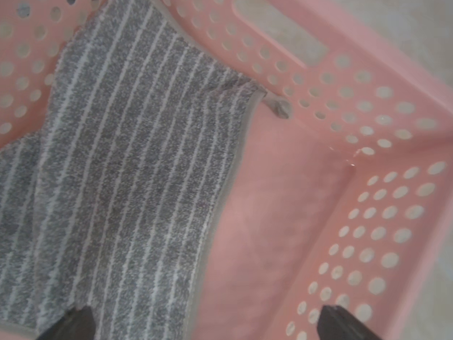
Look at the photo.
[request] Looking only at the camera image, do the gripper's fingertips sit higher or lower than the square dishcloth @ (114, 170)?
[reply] Lower.
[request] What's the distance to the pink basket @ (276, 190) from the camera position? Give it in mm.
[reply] 186 millimeters.
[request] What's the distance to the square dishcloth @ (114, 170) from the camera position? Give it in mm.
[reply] 172 millimeters.
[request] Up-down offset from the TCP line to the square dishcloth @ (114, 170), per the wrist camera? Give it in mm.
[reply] Up by 8 millimeters.
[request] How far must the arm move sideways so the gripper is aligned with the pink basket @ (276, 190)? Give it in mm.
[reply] Right by 63 millimeters.
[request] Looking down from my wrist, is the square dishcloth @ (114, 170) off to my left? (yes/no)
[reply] Yes.
